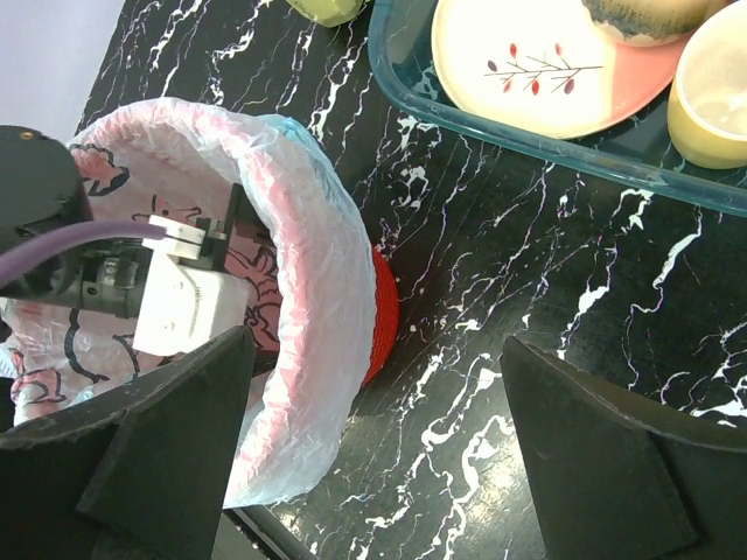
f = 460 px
Range to the bag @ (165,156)? -> 290 mm
Range to the plate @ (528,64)? -> 380 mm
How far to the left or right of where the gripper is pointing is the plate? -> right: 129 mm
You're trying to reach the bag. Move left or right? -> left
